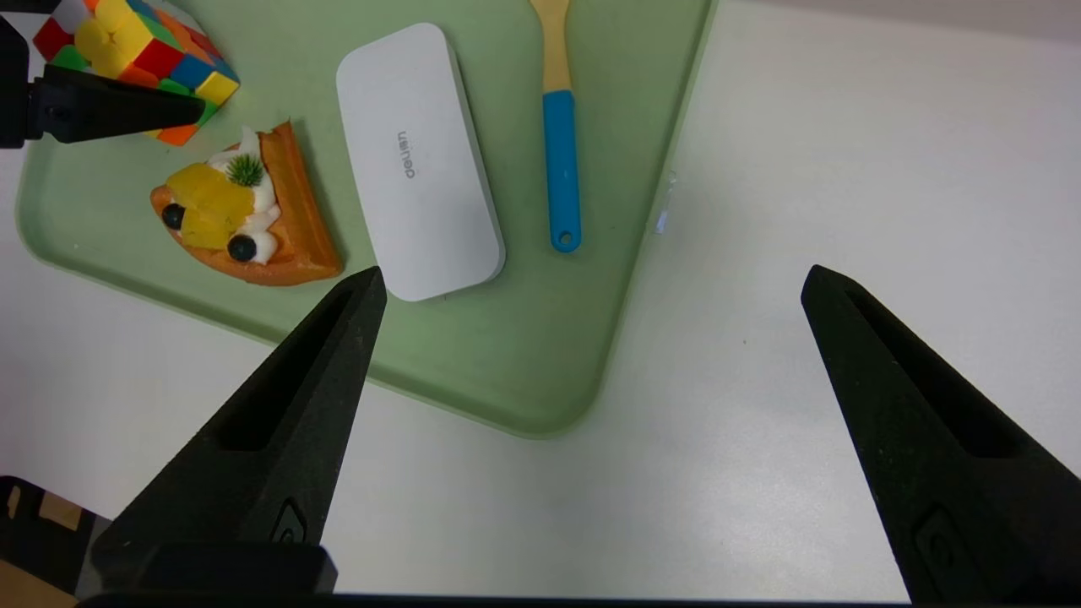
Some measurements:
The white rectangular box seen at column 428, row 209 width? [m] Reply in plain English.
The real width of the white rectangular box seen at column 428, row 209 is roughly 0.062 m.
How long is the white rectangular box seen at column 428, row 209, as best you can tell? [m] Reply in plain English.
The true length of the white rectangular box seen at column 428, row 209, not its pixel size, is 0.130 m.
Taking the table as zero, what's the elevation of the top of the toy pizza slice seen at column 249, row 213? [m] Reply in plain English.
Measured up from the table, the highest point of the toy pizza slice seen at column 249, row 213 is at 0.060 m.
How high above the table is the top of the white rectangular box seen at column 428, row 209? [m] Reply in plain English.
Measured up from the table, the highest point of the white rectangular box seen at column 428, row 209 is at 0.034 m.
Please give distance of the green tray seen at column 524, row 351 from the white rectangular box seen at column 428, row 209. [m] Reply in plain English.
The distance separating the green tray seen at column 524, row 351 and the white rectangular box seen at column 428, row 209 is roughly 0.084 m.
